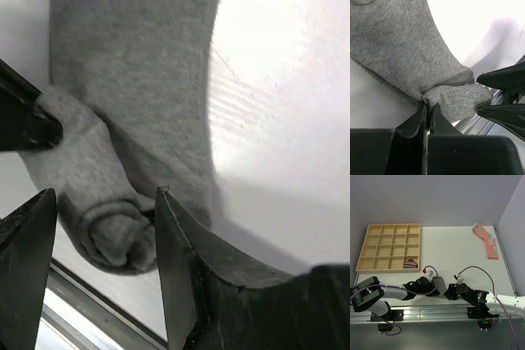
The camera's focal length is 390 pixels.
The straight-line distance between the gripper tips and the metal rail at (82, 313) is 0.08 m.
